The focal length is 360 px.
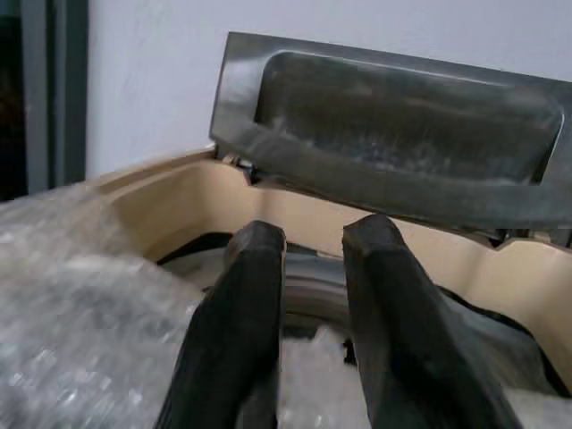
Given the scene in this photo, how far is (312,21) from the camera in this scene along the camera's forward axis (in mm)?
540

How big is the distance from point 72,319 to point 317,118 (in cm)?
35.4

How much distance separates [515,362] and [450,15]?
446mm

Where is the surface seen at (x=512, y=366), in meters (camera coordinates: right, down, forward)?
(0.242, 0.166, 0.384)

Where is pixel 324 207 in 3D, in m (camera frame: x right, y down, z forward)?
(0.048, -0.004, 0.445)

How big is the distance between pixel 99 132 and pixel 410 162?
0.57 m

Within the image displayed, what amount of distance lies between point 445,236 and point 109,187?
0.35 metres

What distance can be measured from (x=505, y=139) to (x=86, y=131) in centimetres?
69.3

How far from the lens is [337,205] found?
0.44 metres

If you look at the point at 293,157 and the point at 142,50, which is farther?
the point at 142,50

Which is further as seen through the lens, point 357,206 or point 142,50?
point 142,50

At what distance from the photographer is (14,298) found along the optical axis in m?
0.14

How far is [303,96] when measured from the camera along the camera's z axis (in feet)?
1.43

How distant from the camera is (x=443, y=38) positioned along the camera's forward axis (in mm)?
504

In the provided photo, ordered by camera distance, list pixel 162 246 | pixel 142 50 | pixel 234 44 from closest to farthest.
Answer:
pixel 162 246 < pixel 234 44 < pixel 142 50

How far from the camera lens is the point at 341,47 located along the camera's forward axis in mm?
436

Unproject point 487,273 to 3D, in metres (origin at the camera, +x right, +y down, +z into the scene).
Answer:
(0.228, 0.071, 0.406)

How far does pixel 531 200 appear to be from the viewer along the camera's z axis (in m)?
0.39

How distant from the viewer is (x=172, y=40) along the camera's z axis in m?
0.60

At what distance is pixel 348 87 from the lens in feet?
1.40

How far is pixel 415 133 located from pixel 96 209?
13.26 inches

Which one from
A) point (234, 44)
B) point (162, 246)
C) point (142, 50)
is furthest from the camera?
point (142, 50)
